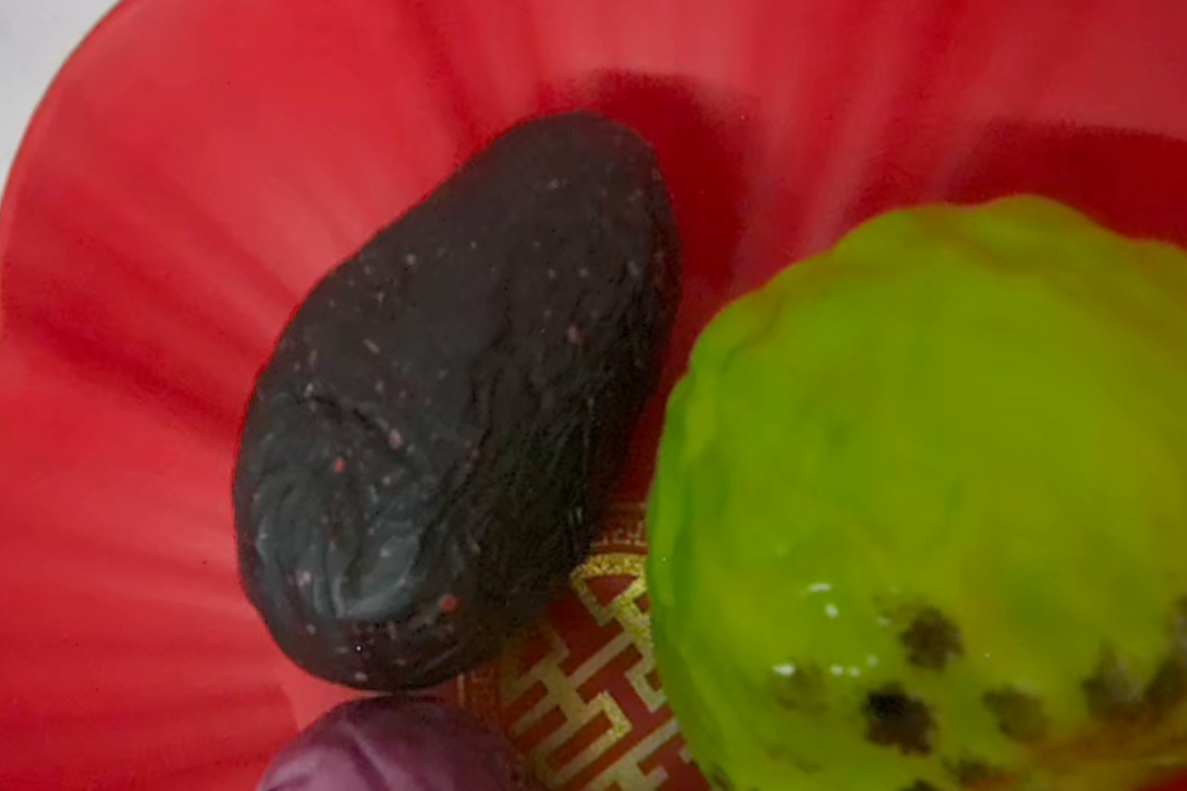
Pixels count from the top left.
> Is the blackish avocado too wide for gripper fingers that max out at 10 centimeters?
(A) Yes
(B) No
(B)
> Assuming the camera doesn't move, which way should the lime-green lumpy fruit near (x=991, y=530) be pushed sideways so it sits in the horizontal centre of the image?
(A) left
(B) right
(A)
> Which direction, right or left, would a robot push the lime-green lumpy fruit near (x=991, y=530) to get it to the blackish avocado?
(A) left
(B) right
(A)
